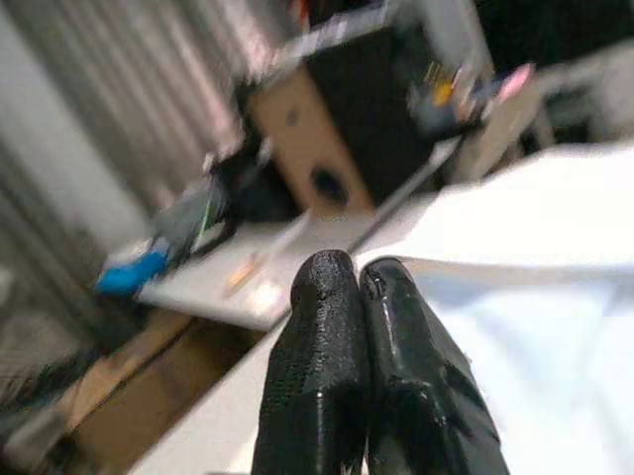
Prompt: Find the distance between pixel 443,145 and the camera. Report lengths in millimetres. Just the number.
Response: 1036

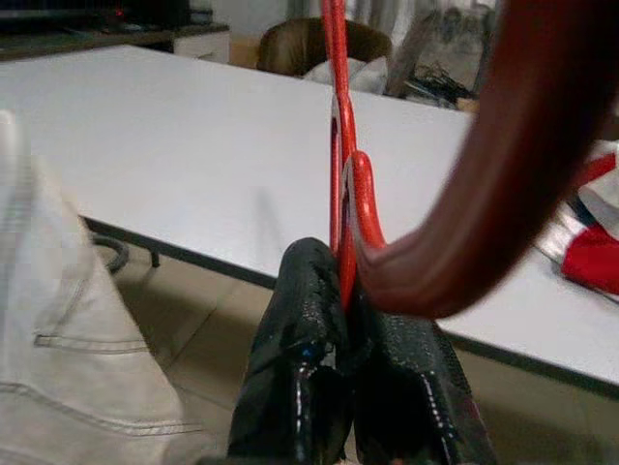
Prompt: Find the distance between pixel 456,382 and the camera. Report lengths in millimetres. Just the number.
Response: 64

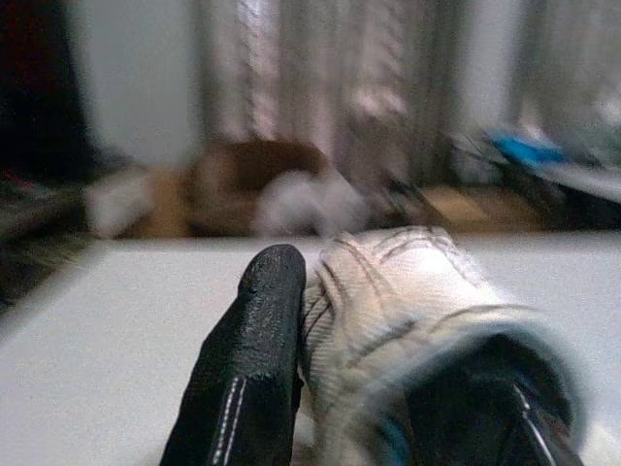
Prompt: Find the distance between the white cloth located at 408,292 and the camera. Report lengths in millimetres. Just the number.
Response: 74

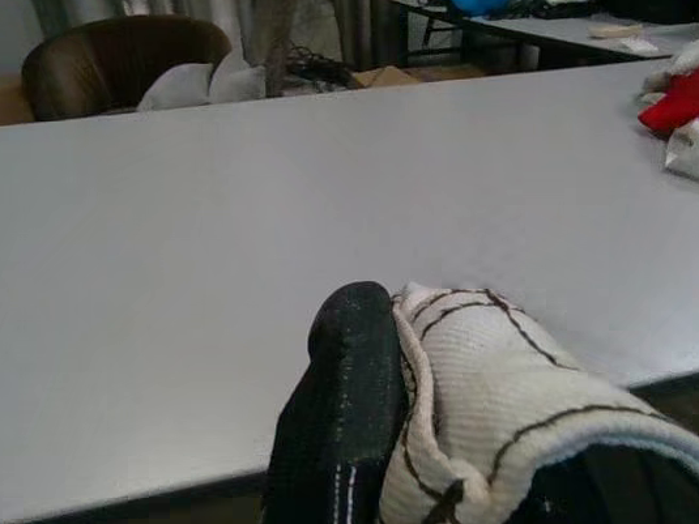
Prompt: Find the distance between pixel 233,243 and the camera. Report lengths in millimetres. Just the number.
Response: 385

